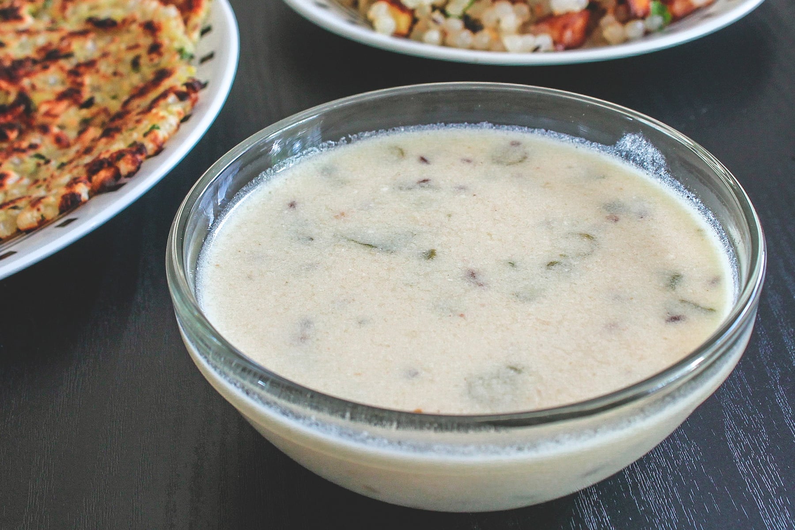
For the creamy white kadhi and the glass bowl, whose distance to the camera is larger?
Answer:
creamy white kadhi
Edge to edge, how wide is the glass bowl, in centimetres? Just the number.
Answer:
12.9
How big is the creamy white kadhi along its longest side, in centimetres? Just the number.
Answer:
13.8
